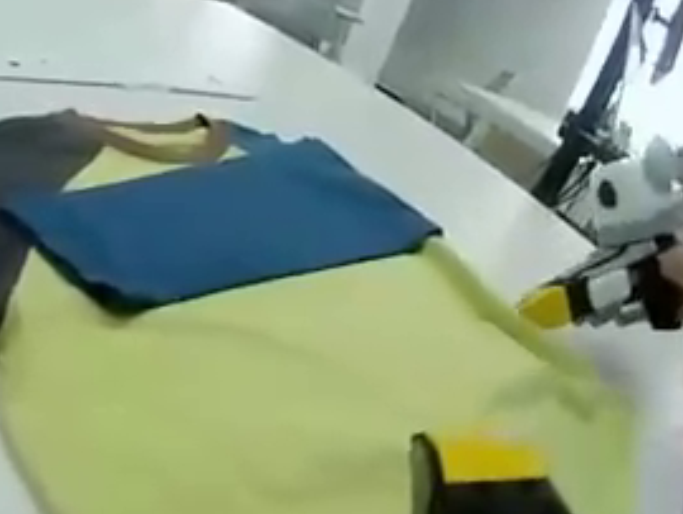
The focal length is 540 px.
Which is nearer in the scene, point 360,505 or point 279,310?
point 360,505

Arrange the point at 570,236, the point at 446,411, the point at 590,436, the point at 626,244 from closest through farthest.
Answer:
the point at 446,411, the point at 590,436, the point at 626,244, the point at 570,236

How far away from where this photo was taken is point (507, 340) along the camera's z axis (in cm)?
35.7

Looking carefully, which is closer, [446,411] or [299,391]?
[299,391]

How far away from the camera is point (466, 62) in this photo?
4.730 meters

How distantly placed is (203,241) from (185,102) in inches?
9.60

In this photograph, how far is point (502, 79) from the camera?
3.196 m

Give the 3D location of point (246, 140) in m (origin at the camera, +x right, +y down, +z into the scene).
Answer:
(-0.077, -0.096, 0.429)

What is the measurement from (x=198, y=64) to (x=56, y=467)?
0.536 meters

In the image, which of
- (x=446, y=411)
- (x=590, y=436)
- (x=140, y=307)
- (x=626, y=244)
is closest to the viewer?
(x=140, y=307)

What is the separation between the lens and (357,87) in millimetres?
869

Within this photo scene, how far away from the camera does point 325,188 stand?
406 millimetres

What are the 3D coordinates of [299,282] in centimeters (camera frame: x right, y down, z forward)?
(-2.3, 1.4, 29.3)

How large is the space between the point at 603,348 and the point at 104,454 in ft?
1.432

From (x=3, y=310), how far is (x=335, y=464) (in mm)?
138

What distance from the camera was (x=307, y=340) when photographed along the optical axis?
0.255 m

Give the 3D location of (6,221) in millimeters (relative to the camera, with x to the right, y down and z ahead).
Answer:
(-153, -15, 211)

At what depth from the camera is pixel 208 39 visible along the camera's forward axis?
0.721 meters

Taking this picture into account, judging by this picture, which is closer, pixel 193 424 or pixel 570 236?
pixel 193 424

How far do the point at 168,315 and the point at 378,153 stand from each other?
1.353ft

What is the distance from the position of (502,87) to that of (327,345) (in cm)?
328.6

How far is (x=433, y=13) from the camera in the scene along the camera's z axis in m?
4.785

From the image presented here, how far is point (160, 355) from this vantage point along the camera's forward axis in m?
0.199
